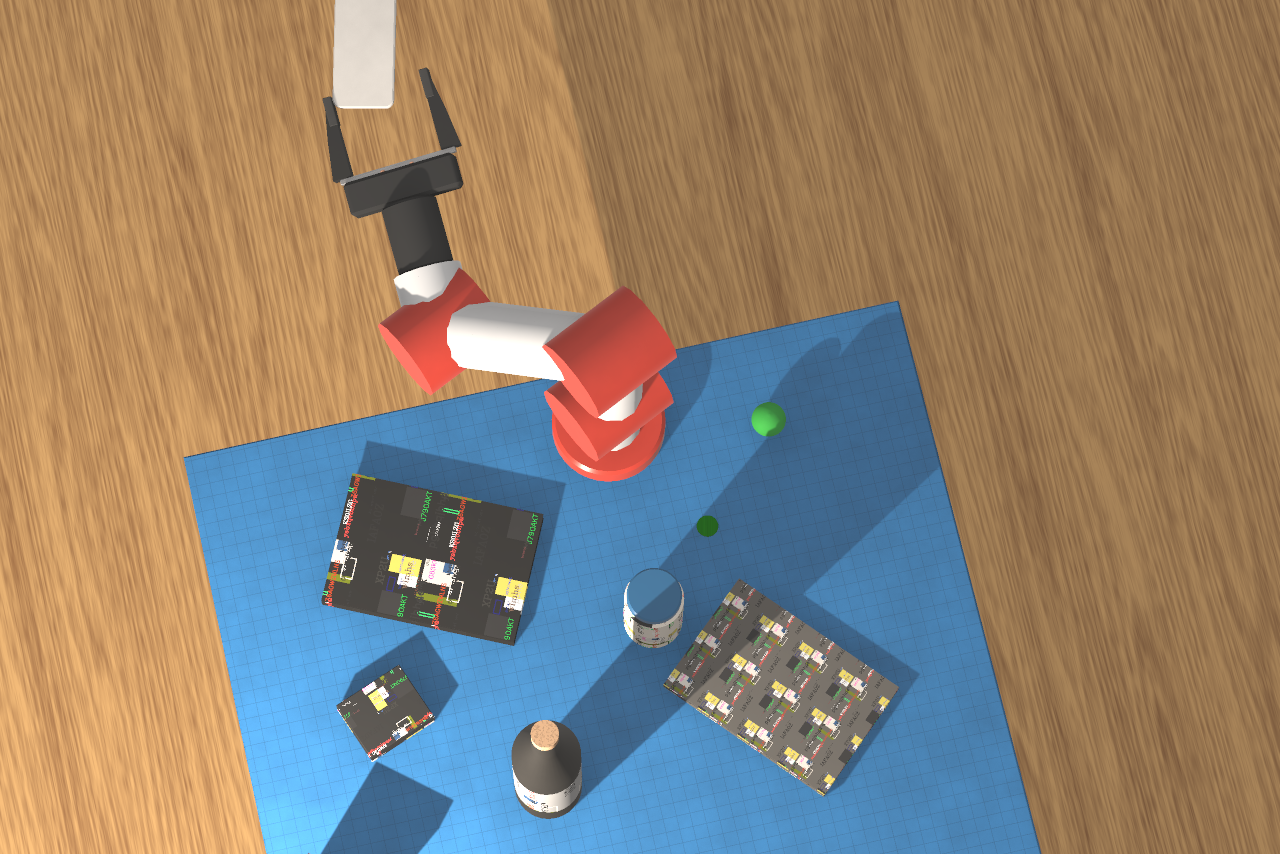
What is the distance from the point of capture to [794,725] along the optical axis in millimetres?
4716

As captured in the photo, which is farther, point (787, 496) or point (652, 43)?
point (652, 43)

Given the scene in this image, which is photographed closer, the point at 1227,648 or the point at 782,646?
the point at 782,646

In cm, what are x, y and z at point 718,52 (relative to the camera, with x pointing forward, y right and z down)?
(588.7, 11.1, -52.9)

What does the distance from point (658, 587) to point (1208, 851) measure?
1.27 meters

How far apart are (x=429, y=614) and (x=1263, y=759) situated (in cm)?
141.7

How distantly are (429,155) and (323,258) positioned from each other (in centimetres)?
117.6

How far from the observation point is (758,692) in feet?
15.51

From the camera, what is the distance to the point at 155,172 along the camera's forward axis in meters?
5.83

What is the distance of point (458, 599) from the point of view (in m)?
4.74

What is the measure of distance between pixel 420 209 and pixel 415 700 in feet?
1.83

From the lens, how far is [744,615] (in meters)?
4.75

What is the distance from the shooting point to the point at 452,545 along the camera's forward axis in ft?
15.62

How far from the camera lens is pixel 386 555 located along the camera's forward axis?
4756 millimetres

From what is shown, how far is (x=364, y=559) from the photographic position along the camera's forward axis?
475.4cm

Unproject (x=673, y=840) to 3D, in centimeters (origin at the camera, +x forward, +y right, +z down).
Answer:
(469.1, 3.8, 46.6)
